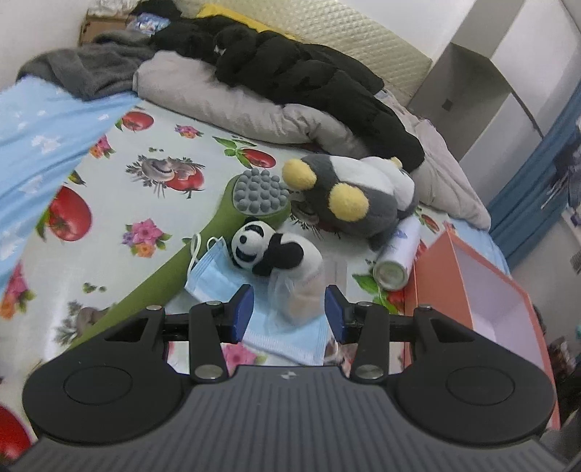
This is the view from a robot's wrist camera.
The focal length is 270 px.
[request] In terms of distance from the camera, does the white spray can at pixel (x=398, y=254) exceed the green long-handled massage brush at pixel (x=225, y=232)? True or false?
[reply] True
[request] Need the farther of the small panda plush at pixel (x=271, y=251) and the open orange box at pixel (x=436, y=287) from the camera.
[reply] The more distant is the open orange box.
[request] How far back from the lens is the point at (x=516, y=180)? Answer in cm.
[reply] The point at (x=516, y=180) sits about 180.4 centimetres away.
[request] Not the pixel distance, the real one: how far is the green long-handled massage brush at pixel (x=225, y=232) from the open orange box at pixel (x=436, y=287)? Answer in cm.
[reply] approx 30.9 centimetres
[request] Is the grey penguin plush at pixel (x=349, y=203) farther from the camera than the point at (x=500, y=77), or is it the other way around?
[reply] The point at (x=500, y=77) is more distant.
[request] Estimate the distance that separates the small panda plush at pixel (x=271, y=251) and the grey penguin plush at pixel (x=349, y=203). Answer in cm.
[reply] Close to 13.9 centimetres.
